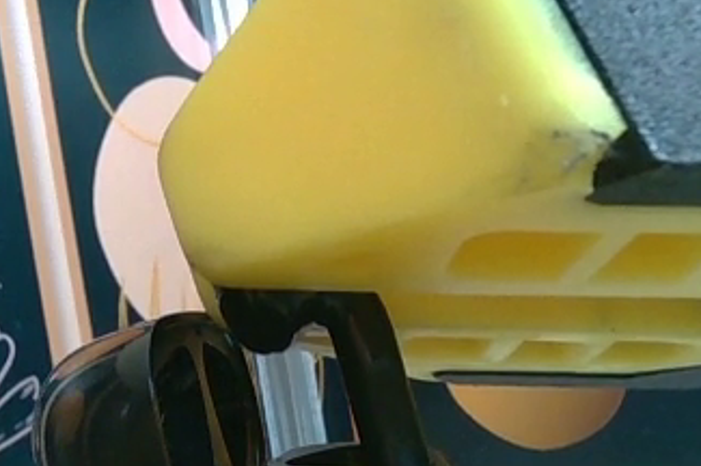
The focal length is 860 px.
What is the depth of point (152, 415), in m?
0.072
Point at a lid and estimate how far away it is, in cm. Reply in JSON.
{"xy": [147, 436], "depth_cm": 7.2}
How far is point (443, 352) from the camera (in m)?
0.101
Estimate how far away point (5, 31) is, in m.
0.652
